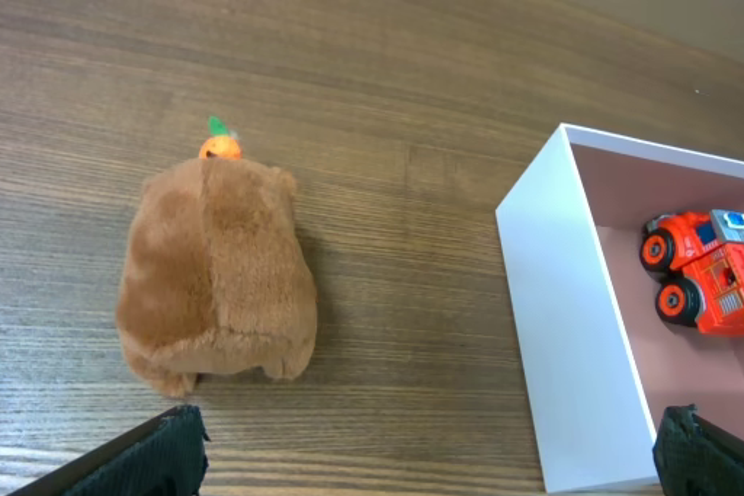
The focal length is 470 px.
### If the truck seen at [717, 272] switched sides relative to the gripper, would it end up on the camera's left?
yes

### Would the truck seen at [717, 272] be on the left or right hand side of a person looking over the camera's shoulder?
right

